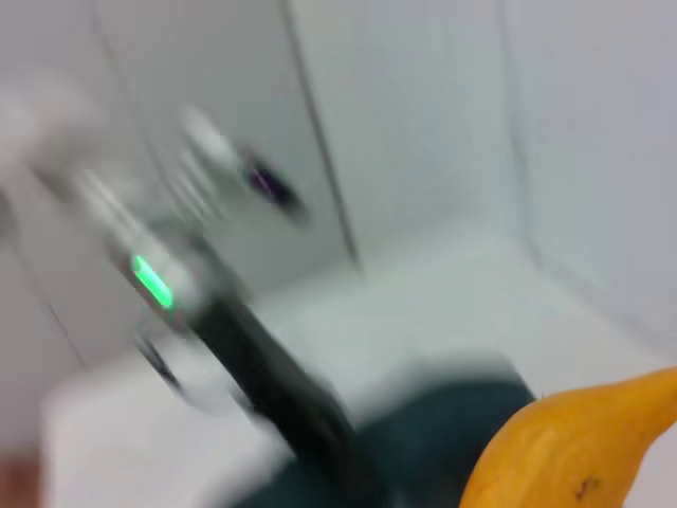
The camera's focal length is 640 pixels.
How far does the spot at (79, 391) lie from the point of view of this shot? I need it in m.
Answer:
It's about 0.724 m away.
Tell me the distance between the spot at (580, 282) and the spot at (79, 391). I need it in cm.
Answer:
Roughly 55.8 cm.
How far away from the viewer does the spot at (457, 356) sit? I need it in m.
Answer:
About 0.651 m from the camera.
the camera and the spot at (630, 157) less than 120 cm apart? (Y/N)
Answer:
Y
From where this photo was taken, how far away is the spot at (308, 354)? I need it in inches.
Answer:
27.5 in, roughly.
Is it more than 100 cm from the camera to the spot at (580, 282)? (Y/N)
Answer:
N
